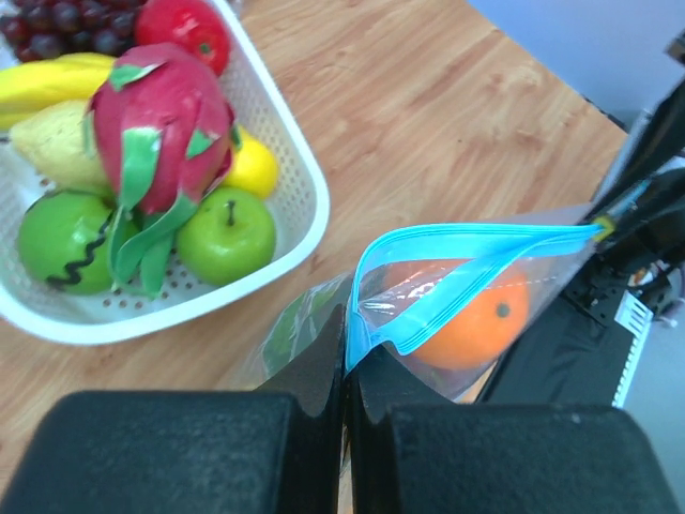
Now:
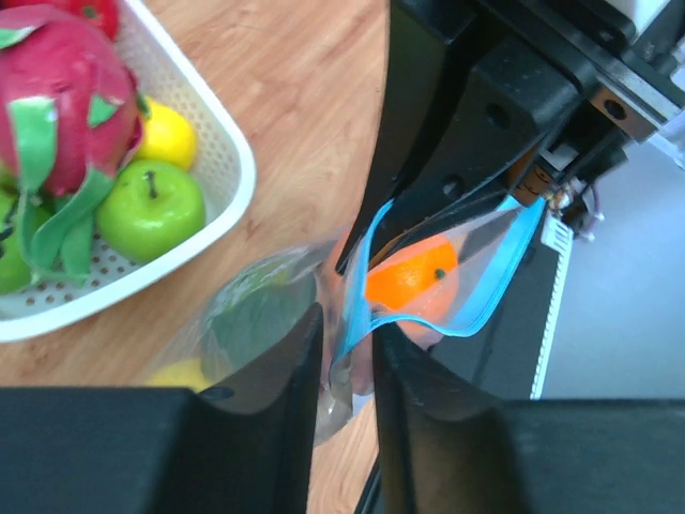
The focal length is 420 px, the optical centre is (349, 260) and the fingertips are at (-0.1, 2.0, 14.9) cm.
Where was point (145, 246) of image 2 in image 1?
[215, 270]
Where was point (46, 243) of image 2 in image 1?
[129, 255]
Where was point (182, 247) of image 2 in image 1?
[249, 279]
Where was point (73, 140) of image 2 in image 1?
[170, 167]
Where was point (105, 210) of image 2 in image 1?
[185, 232]
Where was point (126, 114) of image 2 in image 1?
[220, 146]
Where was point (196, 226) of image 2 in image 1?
[265, 257]
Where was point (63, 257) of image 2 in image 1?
[141, 269]
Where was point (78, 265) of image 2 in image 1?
[153, 277]
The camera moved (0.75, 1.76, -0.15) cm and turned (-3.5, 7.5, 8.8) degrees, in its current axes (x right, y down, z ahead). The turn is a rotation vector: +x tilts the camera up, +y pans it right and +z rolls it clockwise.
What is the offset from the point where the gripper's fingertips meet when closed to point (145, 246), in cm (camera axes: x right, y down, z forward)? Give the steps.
Same point in image 1: (215, 270)
Lens distortion: small
With the camera's turn undone = (215, 270) rotated by (3.5, -7.5, -8.8) degrees = (153, 270)
Parallax in y = 270 − 246 = 24 px
Pixels from centre = 270 − 260 = 10 px
Depth = (focal length × move down − pixels from centre × move ahead) ÷ parallax = (420 × 1.76 − 10 × (-0.15)) ÷ 24 = (739.2 − (-1.5)) ÷ 24 = 740.7 ÷ 24 = 30.9 cm
Right of the camera ≈ -15.2 cm
Down from the camera ≈ -1.0 cm
From the fingertips = (right, down, depth) − fingertips = (-15.2, -1.0, 30.9) − (-0.1, 2.0, 14.9) = (-15.1, -3.0, 16.0) cm
Between the fingers? no
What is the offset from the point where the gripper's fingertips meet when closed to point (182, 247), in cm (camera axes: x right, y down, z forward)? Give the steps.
Same point in image 1: (249, 279)
Lens distortion: small
With the camera's turn undone = (249, 279) rotated by (3.5, -7.5, -8.8) degrees = (191, 274)
Parallax in y = 274 − 247 = 27 px
Pixels from centre = 274 − 260 = 14 px
Depth = (focal length × move down − pixels from centre × move ahead) ÷ parallax = (420 × 1.76 − 14 × (-0.15)) ÷ 27 = (739.2 − (-2.1)) ÷ 27 = 741.3 ÷ 27 = 27.5 cm
Right of the camera = (x − centre x) × depth ÷ focal length = (182 − 349) × 27.5 ÷ 420 = -10.9 cm
Down from the camera = (y − centre y) × depth ÷ focal length = (247 − 260) × 27.5 ÷ 420 = -0.9 cm
From the fingertips = (right, down, depth) − fingertips = (-10.9, -0.9, 27.5) − (-0.1, 2.0, 14.9) = (-10.8, -2.9, 12.6) cm
Between the fingers? no
